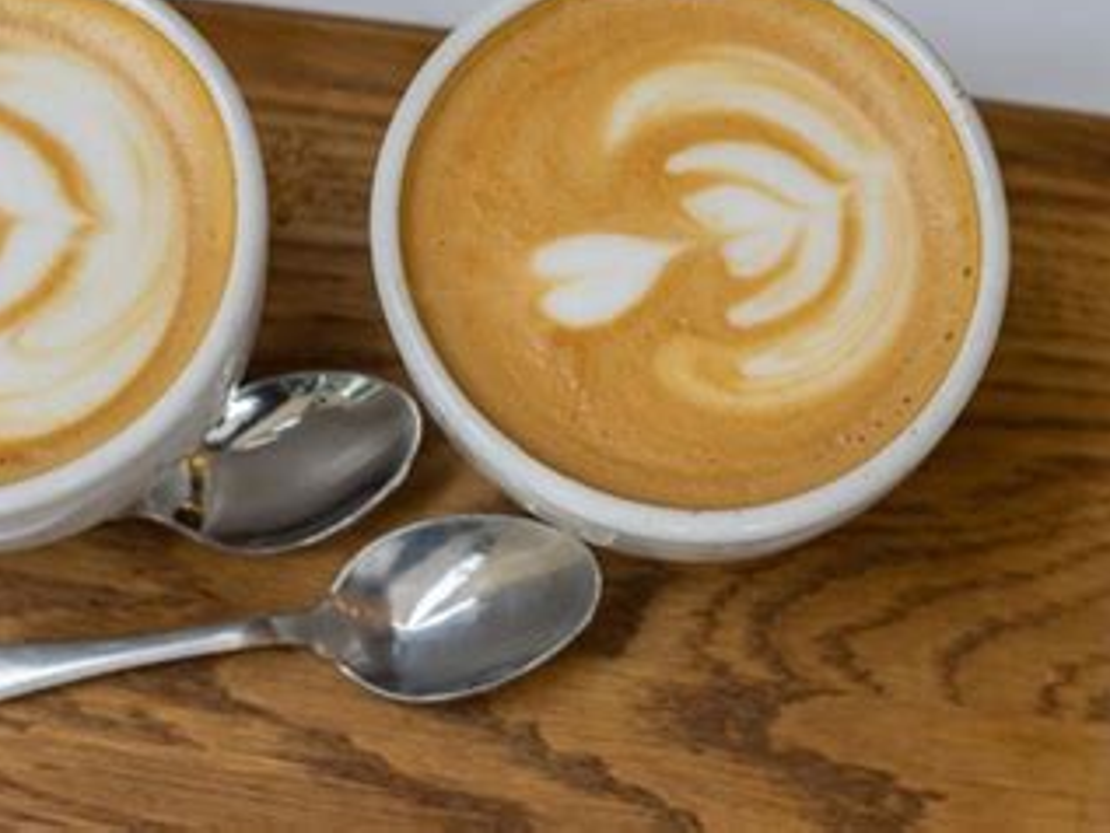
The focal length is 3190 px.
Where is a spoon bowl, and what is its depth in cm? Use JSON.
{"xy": [456, 607], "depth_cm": 51.0}
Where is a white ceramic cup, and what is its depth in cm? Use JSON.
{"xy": [533, 481], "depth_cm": 47.5}
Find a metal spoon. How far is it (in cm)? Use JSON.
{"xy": [362, 628], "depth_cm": 50.9}
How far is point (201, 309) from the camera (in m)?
0.490
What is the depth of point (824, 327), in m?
0.490
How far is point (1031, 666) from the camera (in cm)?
50.6
